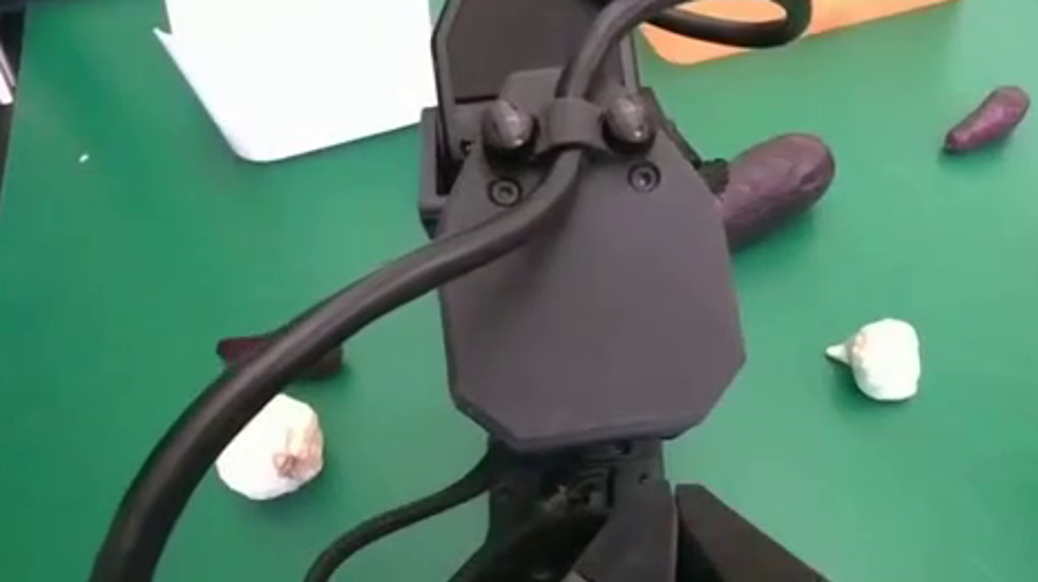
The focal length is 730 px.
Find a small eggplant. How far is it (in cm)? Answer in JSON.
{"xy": [996, 117], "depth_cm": 40.8}
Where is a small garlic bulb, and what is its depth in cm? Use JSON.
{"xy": [273, 458], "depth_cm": 27.9}
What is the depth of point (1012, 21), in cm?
49.1
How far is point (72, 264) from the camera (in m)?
0.38
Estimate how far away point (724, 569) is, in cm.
7.6
